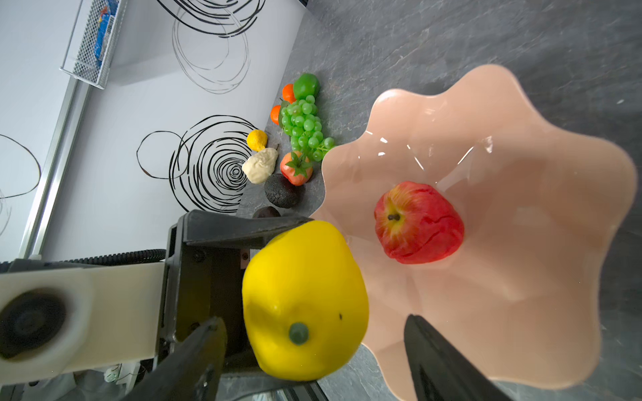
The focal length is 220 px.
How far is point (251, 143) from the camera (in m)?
0.59
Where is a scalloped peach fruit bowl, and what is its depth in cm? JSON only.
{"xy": [487, 79], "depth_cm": 17.0}
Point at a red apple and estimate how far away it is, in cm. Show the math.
Position in the image: (418, 222)
Endpoints: (379, 242), (452, 205)
Size in pixels = sqrt((452 - 379)^2 + (242 - 205)^2) = 82 px
Real size ≈ 6.8 cm
Distance from the camera = focal length * real size / size in pixels = 220 * 6.8 / 82 = 18.2 cm
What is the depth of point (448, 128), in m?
0.21
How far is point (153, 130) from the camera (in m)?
0.57
